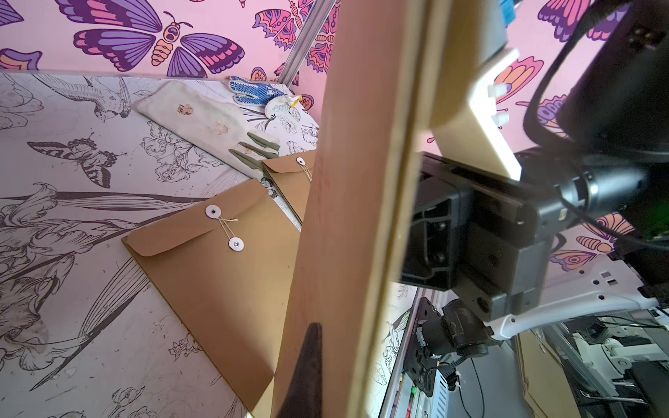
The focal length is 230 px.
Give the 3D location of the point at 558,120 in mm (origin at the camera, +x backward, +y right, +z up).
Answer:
(-147, 147, 50)

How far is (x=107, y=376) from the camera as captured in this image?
9.19 inches

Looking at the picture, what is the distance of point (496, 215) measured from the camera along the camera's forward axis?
0.388ft

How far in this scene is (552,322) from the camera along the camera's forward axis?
1.185ft

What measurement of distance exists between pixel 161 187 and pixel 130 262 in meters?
0.118

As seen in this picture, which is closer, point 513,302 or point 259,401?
point 513,302

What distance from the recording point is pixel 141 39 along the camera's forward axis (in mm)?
437

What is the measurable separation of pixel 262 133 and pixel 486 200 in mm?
525

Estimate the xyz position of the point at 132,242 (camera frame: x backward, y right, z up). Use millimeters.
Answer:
(-302, -246, -46)

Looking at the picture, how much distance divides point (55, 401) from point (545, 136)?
1.447 feet

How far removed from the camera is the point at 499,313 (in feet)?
0.408

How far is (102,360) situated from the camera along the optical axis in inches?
9.34

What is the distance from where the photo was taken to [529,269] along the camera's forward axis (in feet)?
0.378

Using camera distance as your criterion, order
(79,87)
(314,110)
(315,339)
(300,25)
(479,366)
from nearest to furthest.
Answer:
(315,339) → (79,87) → (479,366) → (300,25) → (314,110)

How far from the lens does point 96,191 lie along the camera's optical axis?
1.024ft

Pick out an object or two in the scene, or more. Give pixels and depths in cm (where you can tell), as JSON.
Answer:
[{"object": "stained white cloth", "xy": [202, 115], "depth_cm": 49.1}, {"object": "blue-dotted glove", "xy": [250, 92], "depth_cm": 61.8}, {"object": "tall brown strip", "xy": [348, 217]}]

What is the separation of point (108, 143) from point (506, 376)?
39.61 inches

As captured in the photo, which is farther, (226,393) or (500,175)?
(226,393)
